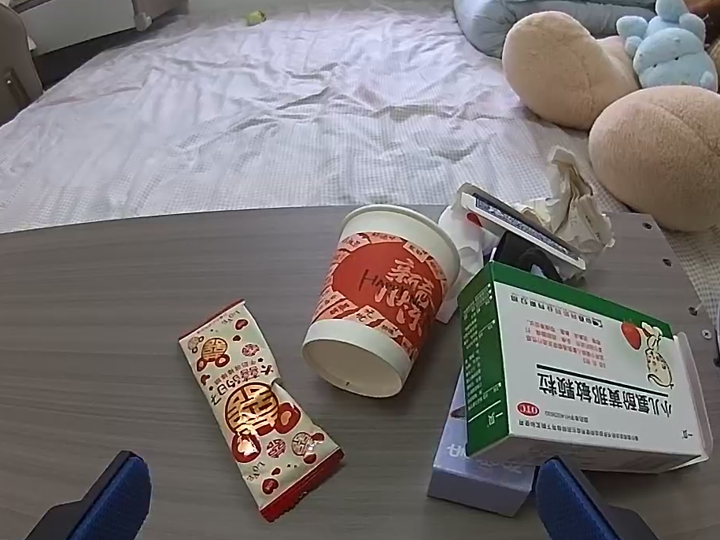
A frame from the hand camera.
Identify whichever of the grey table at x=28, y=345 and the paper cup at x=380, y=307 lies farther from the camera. The grey table lies farther out.
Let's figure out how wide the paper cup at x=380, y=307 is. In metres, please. The paper cup at x=380, y=307: about 0.058 metres.
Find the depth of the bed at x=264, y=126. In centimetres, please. It's roughly 71.0 centimetres from the lens.
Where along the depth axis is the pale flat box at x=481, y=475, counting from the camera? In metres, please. I'd say 0.188 metres.
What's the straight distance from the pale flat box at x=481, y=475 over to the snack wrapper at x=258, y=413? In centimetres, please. Estimated: 11.4 centimetres.
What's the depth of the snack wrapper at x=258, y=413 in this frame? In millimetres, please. I'd say 238 millimetres.
